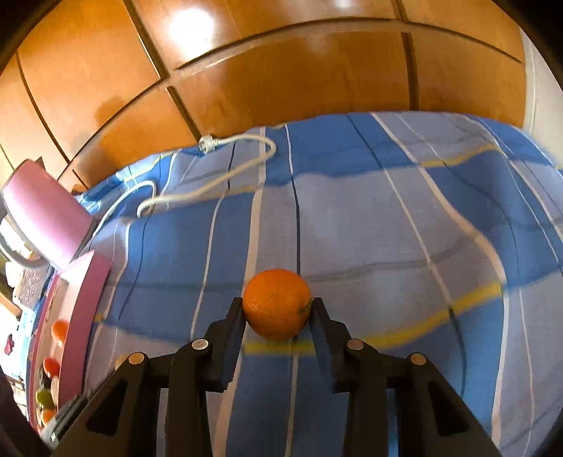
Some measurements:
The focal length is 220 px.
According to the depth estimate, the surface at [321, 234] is 162 mm from the camera.
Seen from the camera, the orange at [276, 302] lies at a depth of 103 mm.
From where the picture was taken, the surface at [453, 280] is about 105 mm away.
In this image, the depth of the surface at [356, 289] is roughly 128 mm.
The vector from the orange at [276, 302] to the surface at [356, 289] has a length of 56 mm.
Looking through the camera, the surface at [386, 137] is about 214 mm away.
